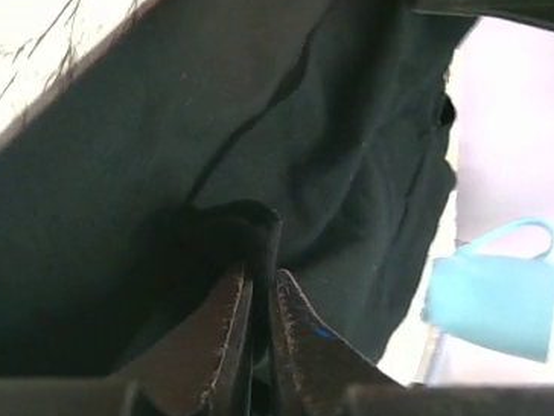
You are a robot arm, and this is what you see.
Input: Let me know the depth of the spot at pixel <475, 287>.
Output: approx. 498 millimetres
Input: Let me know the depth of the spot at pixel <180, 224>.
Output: approx. 151 millimetres
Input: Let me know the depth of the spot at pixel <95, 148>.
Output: approx. 121 millimetres
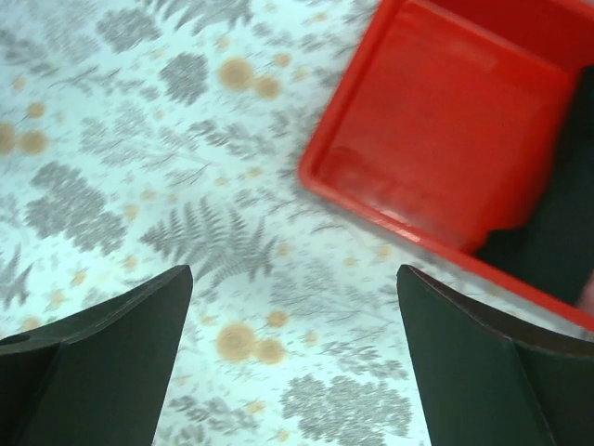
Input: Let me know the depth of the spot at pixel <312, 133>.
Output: approx. 431 millimetres
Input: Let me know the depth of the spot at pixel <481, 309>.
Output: approx. 97 millimetres
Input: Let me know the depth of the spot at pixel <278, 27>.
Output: approx. 434 millimetres
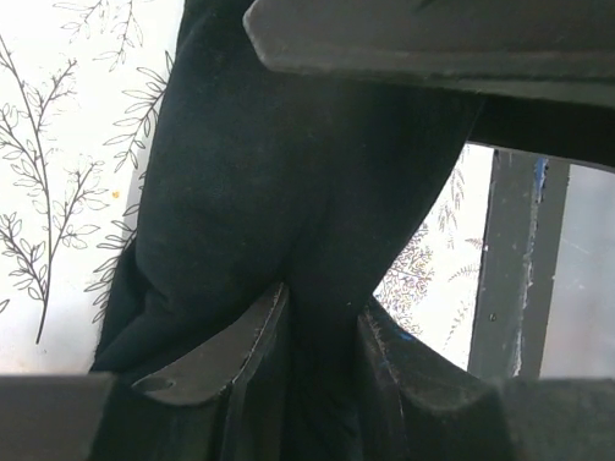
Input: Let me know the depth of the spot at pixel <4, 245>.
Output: approx. 125 millimetres
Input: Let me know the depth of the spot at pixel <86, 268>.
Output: approx. 139 millimetres
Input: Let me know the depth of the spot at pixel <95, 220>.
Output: approx. 140 millimetres
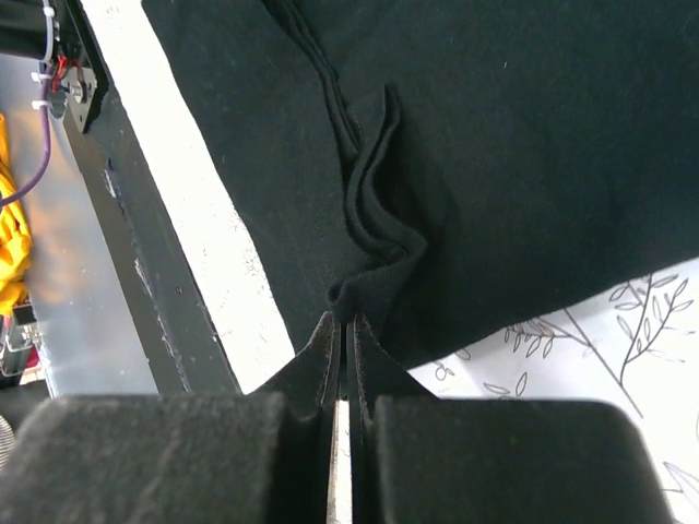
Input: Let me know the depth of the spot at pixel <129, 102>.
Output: approx. 326 millimetres
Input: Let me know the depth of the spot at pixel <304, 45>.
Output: approx. 182 millimetres
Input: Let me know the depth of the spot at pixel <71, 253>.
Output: approx. 485 millimetres
